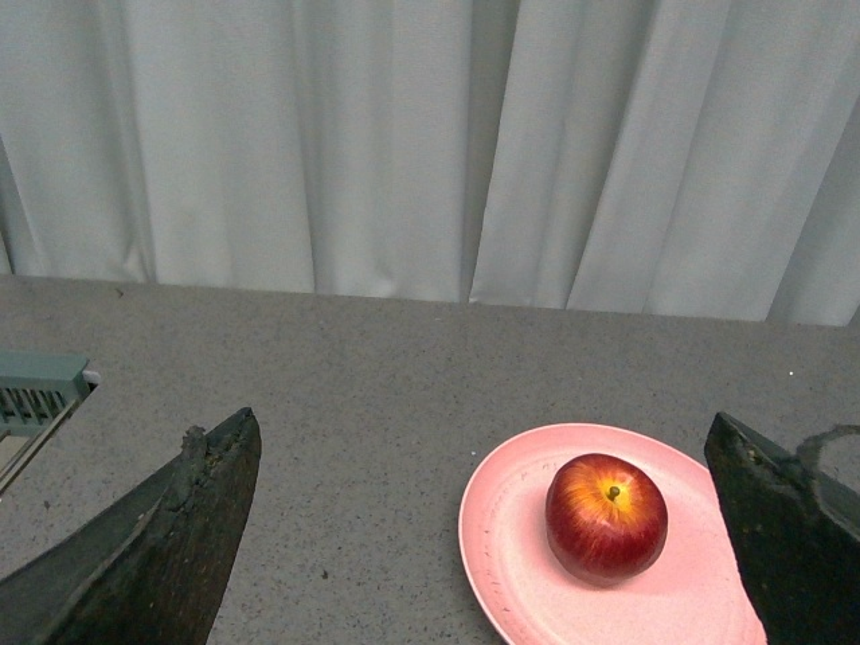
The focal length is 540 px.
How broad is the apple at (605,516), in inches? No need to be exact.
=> Best guess: 3 in.
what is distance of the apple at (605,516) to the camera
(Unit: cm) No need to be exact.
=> Estimated at 34 cm.
